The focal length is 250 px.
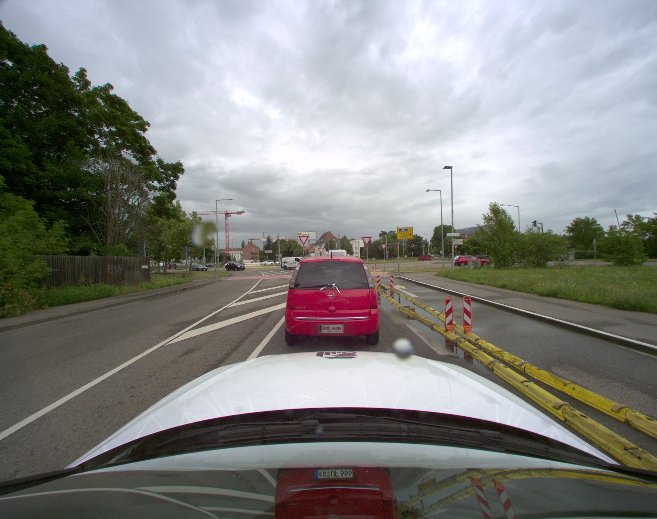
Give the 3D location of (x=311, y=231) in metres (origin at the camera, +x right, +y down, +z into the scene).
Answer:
(-2.08, -2.47, 23.37)

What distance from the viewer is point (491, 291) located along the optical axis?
396 inches

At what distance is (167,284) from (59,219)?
6.26 metres

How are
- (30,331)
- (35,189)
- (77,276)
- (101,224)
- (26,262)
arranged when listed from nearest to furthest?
(30,331), (26,262), (77,276), (35,189), (101,224)

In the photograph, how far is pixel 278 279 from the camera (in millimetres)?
20156

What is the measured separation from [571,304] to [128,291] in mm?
19202

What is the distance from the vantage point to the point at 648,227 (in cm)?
4192

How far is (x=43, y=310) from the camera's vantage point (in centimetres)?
889

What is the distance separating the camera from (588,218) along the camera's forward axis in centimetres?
6933

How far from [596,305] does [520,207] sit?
147 ft

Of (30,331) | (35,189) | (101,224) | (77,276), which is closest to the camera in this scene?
(30,331)

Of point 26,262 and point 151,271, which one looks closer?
point 26,262

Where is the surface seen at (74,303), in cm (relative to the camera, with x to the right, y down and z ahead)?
(-1083, 187, 1030)

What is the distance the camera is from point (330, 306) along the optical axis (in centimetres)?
400

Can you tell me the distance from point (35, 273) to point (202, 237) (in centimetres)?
2671

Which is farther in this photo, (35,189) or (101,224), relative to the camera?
(101,224)

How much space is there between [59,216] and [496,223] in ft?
100

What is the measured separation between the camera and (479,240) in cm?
2267

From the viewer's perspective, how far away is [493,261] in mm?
21360

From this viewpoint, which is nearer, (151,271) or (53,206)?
(53,206)

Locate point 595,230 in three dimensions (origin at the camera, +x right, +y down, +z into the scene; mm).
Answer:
(73406, -7723, 68845)

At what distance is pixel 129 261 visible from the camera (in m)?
14.5

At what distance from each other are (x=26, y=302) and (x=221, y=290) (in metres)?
7.01
